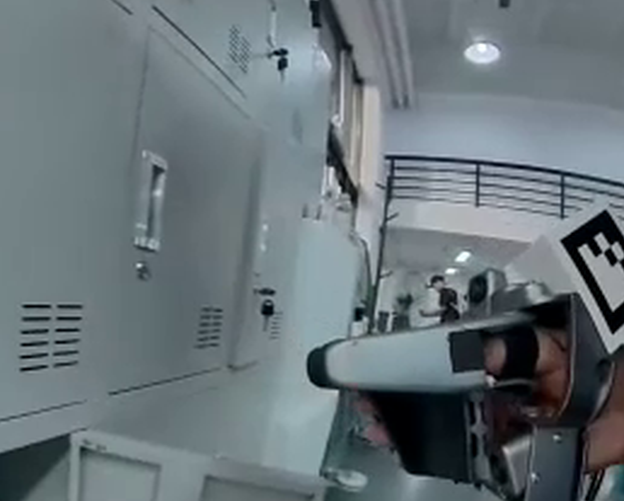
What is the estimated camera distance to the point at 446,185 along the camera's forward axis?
662.8 centimetres

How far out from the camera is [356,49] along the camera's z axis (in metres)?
5.690

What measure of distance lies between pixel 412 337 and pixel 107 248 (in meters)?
0.283

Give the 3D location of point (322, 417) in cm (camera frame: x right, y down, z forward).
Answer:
(6.1, 51.4, 112.1)

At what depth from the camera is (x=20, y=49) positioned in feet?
0.737

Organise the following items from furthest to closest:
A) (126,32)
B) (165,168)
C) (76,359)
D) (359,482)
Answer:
1. (359,482)
2. (165,168)
3. (126,32)
4. (76,359)

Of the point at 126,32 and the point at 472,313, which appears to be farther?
the point at 126,32

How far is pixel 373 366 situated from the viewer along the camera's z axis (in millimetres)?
180

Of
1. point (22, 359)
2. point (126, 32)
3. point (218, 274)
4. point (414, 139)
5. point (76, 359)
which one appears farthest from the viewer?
point (414, 139)

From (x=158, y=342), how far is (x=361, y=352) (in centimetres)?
30.8

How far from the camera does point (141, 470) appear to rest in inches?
11.01

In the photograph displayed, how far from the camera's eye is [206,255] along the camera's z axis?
50.6 cm

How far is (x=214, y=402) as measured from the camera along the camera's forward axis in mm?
555

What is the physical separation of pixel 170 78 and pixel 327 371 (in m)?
0.392

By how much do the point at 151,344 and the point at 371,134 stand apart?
6425mm

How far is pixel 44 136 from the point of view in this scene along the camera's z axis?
250 mm

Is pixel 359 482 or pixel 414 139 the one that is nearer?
pixel 359 482

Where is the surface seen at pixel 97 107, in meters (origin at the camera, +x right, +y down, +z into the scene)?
(-0.185, -0.147, 0.309)

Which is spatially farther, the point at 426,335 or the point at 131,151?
the point at 131,151

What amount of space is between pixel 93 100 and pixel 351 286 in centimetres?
108.2

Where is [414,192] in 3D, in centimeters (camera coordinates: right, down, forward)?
(173.3, -98.5, 675.9)

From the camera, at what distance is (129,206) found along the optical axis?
353 mm

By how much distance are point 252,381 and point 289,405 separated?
230mm
